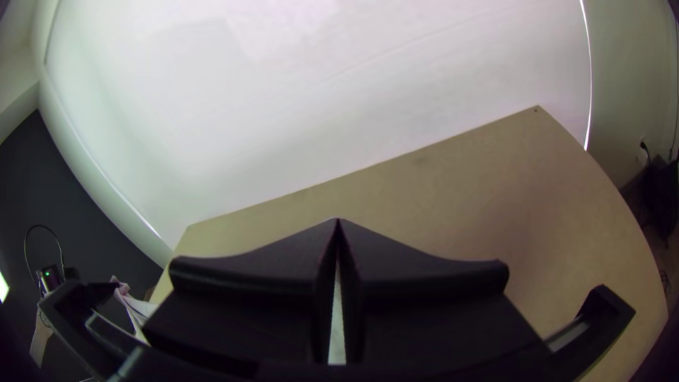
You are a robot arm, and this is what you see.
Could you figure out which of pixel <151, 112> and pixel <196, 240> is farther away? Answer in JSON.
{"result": "pixel <196, 240>"}
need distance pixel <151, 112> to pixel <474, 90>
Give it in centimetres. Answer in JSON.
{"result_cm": 85.9}
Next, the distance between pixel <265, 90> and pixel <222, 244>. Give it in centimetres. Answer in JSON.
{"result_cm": 43.6}
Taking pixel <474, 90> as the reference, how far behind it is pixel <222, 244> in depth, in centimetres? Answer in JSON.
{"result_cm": 15.6}
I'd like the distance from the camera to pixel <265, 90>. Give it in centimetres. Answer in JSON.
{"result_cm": 50.5}
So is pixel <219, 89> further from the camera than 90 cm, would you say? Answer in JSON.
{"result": false}
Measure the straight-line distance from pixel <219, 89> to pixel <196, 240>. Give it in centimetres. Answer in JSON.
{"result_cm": 52.6}
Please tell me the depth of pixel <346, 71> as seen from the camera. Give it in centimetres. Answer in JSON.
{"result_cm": 46.5}
